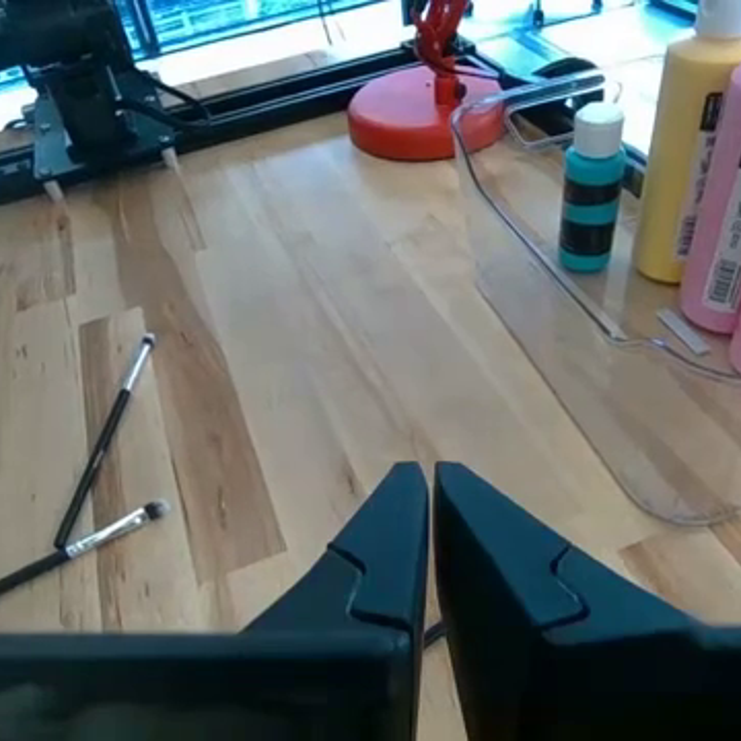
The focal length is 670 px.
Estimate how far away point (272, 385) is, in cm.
39.3
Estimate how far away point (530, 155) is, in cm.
55.2
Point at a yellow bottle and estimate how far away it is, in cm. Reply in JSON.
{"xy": [723, 44], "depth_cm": 31.6}
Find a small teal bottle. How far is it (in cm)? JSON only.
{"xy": [595, 155], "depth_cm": 37.6}
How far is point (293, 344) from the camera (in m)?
0.417
